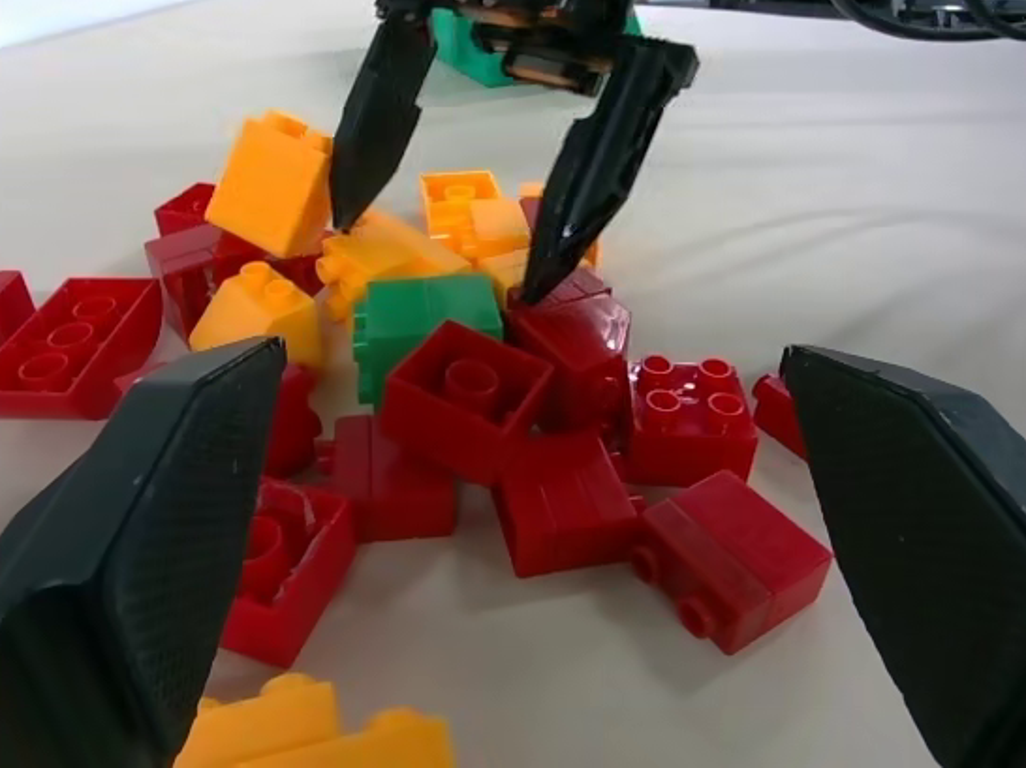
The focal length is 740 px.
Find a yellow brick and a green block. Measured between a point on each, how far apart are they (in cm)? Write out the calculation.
Yellow brick: pixel (271, 194), depth ≈ 22.9 cm
Green block: pixel (397, 316), depth ≈ 20.2 cm
Gap in the image plane ≈ 5.7 cm
Depth gap = 22.9 − 20.2 = 2.7 cm
Distance = √(gap in the image plane² + depth gap²) = √(5.7² + 2.7²) = 6.3 cm
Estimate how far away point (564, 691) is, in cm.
15.0
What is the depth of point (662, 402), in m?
0.20
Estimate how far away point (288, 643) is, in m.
0.14
